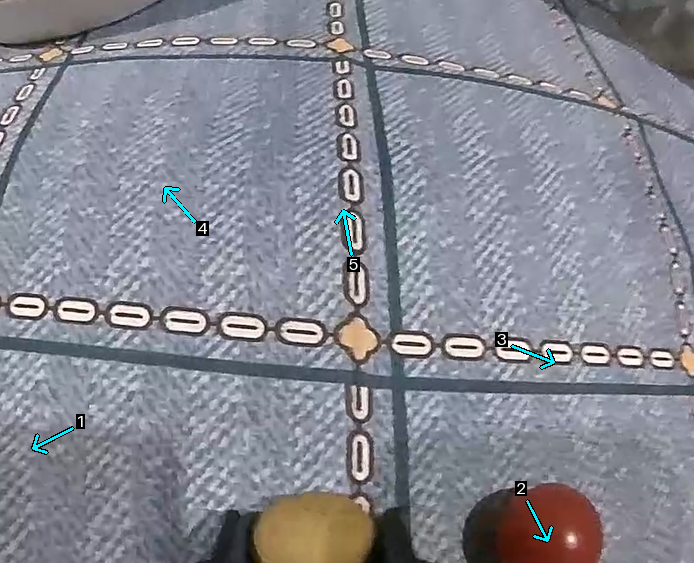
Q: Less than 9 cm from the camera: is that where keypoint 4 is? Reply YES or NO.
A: NO
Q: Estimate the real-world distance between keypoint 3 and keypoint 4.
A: roughly 13.2 cm
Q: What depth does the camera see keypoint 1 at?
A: Close to 11.3 cm.
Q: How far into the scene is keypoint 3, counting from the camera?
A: About 15.2 cm.
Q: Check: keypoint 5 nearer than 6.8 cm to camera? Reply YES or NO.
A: NO
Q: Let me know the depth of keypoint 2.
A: About 10.7 cm from the camera.
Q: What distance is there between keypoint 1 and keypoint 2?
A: Somewhere around 13.2 cm.
